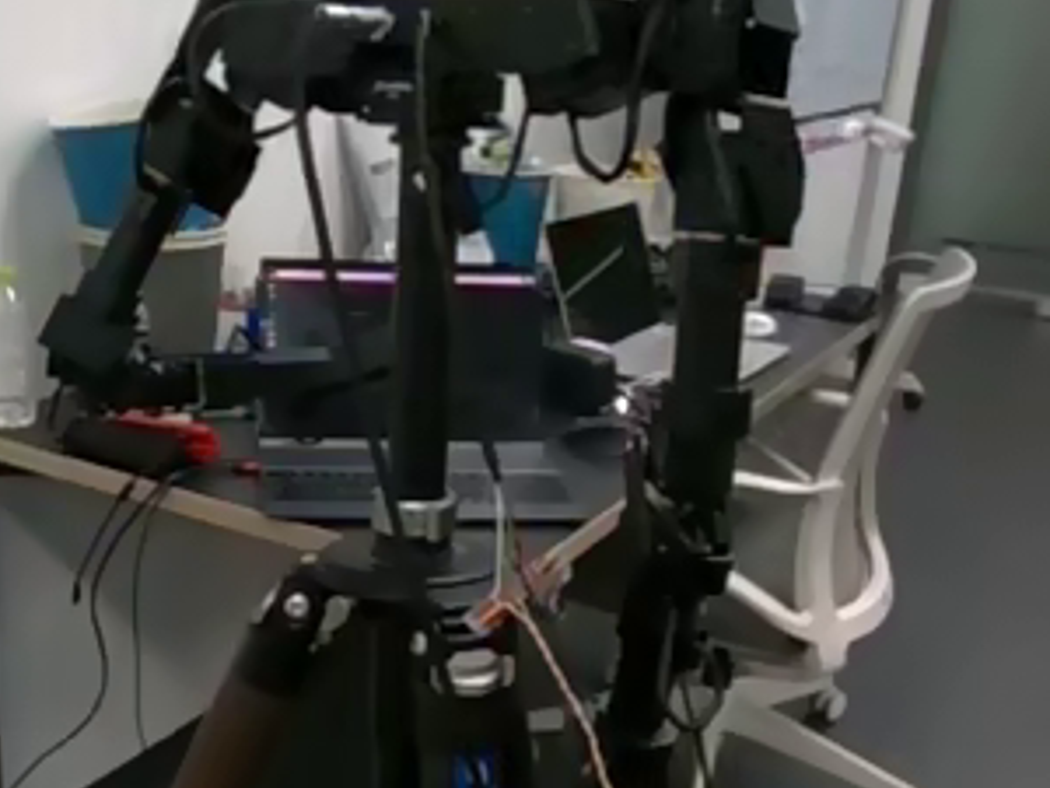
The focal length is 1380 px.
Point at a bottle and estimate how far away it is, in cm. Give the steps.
Pixel: (5, 344)
Opposite edges: (7, 267), (7, 429)
Apparent span = 429 - 267 = 162 px
Physical span ≈ 20.8 cm
Distance = focal length × physical span / apparent span = 1380 × 20.8 / 162 = 177.2 cm
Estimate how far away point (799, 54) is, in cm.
346.8
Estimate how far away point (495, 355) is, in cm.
172.7
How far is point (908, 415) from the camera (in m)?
4.567
